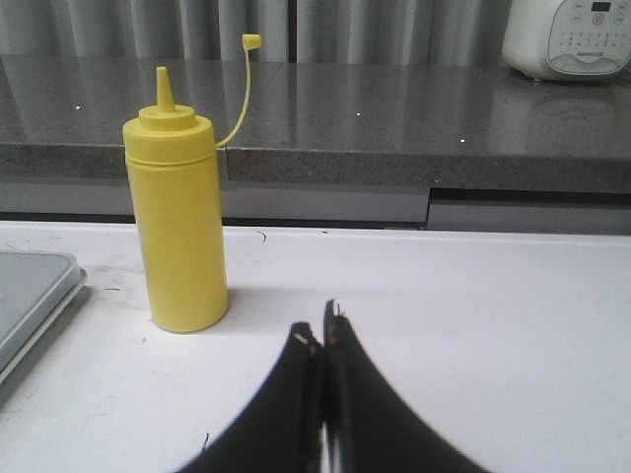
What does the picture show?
A yellow squeeze bottle with a tethered cap stands on a white surface beside a grey flat object, with a dark speckled countertop and a white appliance behind and a dark pointed gripper in front.
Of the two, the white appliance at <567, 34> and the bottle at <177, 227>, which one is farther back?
the white appliance
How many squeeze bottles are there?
Just one
